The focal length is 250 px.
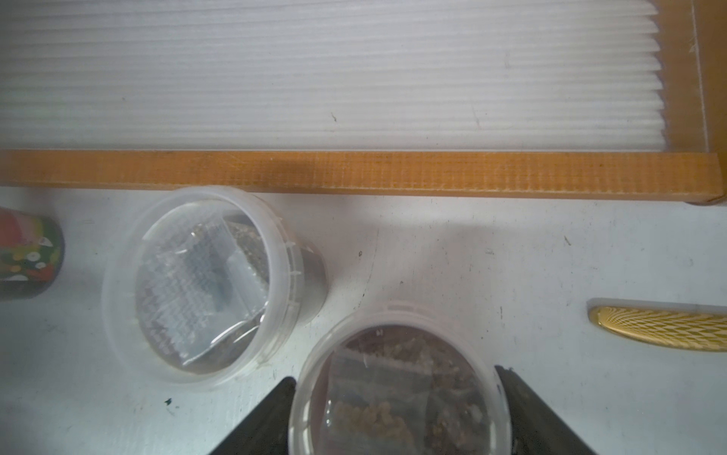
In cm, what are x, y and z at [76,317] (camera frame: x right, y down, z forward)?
(-19.3, 4.9, 16.2)

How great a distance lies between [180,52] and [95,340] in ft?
0.610

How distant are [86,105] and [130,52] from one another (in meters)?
0.047

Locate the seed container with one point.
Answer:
[397, 409]

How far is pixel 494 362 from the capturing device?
5.26 inches

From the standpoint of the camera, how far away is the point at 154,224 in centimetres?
9.5

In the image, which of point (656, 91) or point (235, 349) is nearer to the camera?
point (235, 349)

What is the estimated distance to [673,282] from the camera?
0.428ft

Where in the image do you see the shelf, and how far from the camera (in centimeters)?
[354, 171], 14.1 centimeters

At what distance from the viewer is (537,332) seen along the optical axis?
0.439 ft

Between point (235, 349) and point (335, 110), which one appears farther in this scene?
point (335, 110)

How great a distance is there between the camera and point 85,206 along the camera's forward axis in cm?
17.2

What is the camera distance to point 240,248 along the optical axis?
9.4cm

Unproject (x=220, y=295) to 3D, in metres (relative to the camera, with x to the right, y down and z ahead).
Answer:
(-0.057, 0.021, 0.093)

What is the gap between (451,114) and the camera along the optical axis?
15.0 centimetres

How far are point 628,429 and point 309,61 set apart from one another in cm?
26.1

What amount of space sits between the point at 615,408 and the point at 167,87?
12.62 inches

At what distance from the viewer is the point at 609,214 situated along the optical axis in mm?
137

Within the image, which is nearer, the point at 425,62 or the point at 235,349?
the point at 235,349
